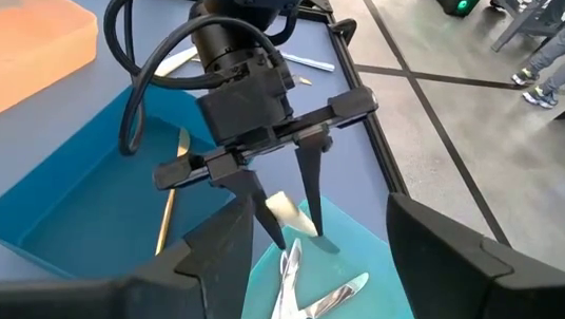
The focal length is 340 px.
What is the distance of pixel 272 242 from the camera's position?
0.444 meters

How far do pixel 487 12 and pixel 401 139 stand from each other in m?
2.634

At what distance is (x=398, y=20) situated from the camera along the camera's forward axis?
9.419ft

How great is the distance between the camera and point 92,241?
1.248 ft

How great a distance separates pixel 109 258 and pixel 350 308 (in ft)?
0.939

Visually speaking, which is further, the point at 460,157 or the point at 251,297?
the point at 460,157

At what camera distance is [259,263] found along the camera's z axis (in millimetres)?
418

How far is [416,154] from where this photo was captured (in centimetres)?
189.5

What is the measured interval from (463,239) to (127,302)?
0.068 metres

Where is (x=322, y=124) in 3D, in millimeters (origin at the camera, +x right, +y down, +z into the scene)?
(32, -28, 277)

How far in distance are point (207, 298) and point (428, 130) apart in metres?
2.202

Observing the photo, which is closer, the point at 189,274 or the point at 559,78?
the point at 189,274

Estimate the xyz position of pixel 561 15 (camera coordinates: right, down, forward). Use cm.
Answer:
(243.1, -125.4, 294.4)

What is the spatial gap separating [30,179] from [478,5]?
429.0cm

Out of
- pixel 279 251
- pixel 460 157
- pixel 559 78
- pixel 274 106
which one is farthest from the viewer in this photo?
pixel 559 78

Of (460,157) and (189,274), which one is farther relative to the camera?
(460,157)

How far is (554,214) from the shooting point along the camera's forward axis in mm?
1923

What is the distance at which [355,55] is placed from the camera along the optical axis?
2335 mm

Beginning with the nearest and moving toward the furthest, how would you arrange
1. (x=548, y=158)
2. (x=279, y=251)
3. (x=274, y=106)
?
(x=274, y=106)
(x=279, y=251)
(x=548, y=158)

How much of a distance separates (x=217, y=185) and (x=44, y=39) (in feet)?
1.483

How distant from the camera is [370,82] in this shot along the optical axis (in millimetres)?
2196

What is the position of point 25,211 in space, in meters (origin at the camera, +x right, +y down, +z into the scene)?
(-0.265, 0.054, 0.353)

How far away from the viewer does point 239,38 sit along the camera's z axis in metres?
0.254
